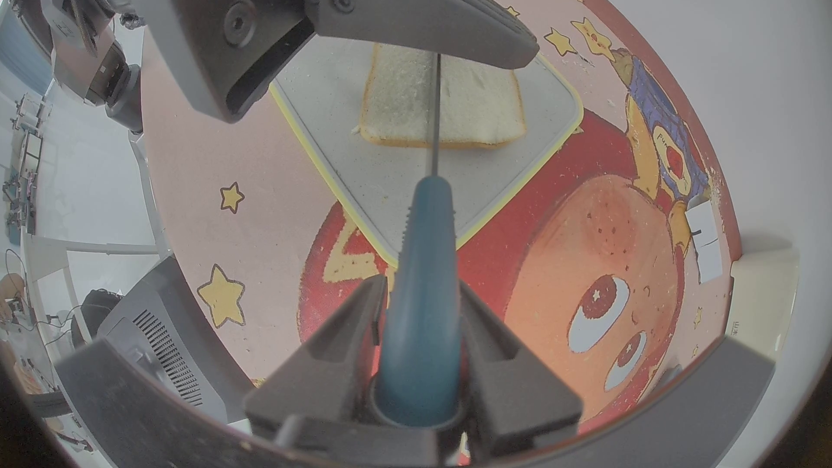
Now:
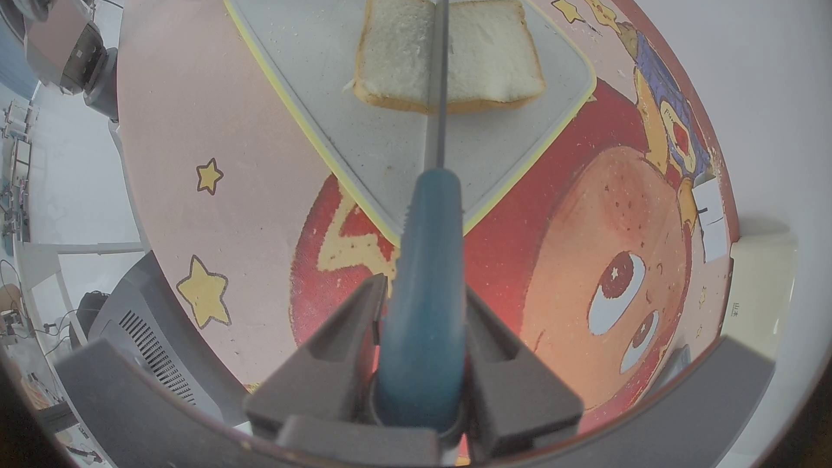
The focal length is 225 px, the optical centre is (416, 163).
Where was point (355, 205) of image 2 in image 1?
[356, 228]
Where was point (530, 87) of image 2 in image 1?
[513, 131]
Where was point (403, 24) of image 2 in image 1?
[401, 71]
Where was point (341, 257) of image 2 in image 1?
[343, 271]
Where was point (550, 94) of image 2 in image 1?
[535, 130]
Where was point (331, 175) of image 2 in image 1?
[336, 202]
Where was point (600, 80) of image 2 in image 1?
[588, 112]
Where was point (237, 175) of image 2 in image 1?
[256, 198]
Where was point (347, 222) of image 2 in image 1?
[349, 242]
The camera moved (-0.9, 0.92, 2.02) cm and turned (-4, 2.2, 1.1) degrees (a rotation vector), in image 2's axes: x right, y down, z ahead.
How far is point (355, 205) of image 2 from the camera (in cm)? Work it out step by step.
In image 1: (356, 228)
Lens distortion: small
Corrected for the turn = (356, 228) rotated by (4, -2.2, -1.1) degrees = (349, 213)
Shift in y = 213 - 205 = 8 px, too small to triangulate
Estimated depth ~ 10.9 cm
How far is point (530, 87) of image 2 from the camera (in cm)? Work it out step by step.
In image 1: (513, 131)
Lens distortion: too large to triangulate
Estimated depth ~ 11.9 cm
